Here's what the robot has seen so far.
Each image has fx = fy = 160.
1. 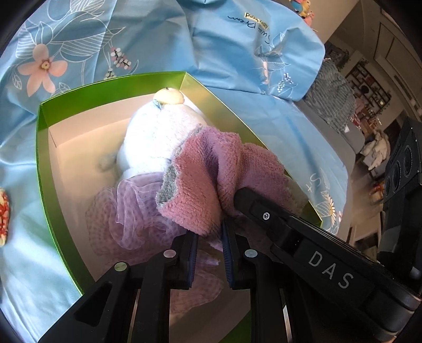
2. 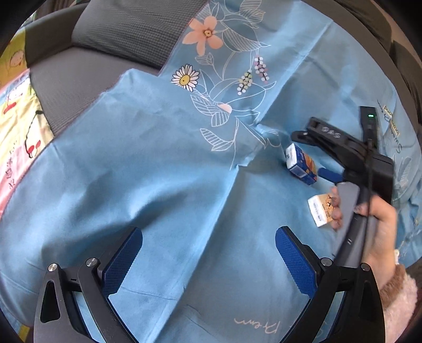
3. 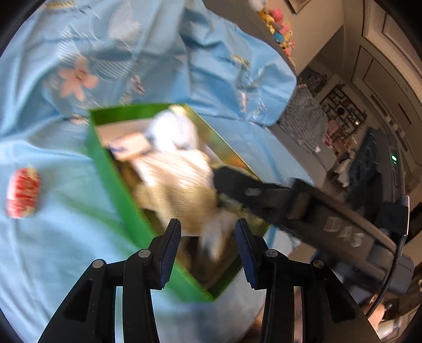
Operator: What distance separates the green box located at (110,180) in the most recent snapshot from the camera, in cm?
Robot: About 15.2 cm
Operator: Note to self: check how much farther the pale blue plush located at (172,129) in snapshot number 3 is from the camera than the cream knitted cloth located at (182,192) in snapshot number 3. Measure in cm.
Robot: About 3.4 cm
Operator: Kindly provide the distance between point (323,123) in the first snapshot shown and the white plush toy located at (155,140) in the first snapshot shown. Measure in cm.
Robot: About 101.4 cm
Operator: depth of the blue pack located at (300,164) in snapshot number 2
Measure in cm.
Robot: About 25.0 cm
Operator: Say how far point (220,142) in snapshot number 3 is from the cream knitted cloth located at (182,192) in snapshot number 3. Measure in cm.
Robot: About 15.4 cm
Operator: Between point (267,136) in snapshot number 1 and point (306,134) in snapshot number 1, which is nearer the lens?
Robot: Point (267,136) in snapshot number 1
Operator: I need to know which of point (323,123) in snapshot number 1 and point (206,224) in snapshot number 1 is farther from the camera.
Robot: Point (323,123) in snapshot number 1
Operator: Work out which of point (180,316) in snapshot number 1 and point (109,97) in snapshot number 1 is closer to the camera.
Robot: Point (180,316) in snapshot number 1
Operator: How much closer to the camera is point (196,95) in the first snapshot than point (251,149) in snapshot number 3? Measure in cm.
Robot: 28.0 cm
